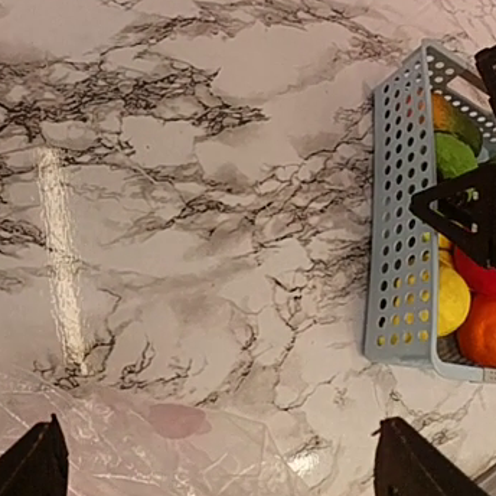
Input: Would shifting the gripper to the right, as the camera sees it, shrink its sideways misalignment with the orange at pixel 492,338?
Output: yes
Input: To close the sideways distance to the orange at pixel 492,338, should the arm shift left or right as seen by the wrist camera?
Output: right
